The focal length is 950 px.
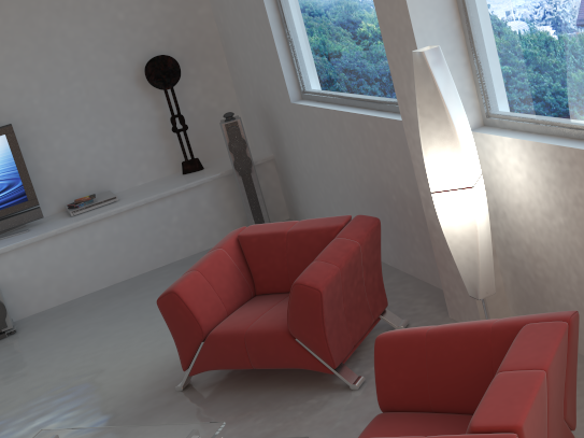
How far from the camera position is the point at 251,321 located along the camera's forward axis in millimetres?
5721

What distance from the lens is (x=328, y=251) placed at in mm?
5595

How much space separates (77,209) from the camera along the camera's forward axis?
8552 mm

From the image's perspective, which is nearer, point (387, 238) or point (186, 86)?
point (387, 238)

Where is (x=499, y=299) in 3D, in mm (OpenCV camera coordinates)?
(1228, 477, 5609)

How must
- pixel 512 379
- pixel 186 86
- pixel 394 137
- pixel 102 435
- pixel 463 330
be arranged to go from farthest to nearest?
pixel 186 86 → pixel 394 137 → pixel 102 435 → pixel 463 330 → pixel 512 379

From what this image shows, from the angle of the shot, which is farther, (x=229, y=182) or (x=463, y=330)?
(x=229, y=182)

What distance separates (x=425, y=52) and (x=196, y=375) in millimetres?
2687

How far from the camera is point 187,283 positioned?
5833 millimetres

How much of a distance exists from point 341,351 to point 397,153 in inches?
59.9

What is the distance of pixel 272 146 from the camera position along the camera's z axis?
879cm

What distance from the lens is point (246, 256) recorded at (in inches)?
245

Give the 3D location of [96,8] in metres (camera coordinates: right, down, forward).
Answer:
(-1.77, -1.91, 8.68)

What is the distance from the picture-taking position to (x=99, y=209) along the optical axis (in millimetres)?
8552

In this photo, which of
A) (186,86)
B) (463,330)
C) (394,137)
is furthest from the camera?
(186,86)

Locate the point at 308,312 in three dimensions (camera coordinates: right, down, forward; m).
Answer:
(0.09, 0.52, 5.32)

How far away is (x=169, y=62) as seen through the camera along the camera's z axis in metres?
8.74

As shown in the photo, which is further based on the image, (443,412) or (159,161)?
(159,161)

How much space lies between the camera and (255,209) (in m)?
8.57

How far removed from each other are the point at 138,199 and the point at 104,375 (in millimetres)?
2260

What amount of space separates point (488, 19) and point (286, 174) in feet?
12.8

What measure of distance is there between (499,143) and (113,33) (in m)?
4.78

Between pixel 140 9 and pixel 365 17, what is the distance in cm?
315
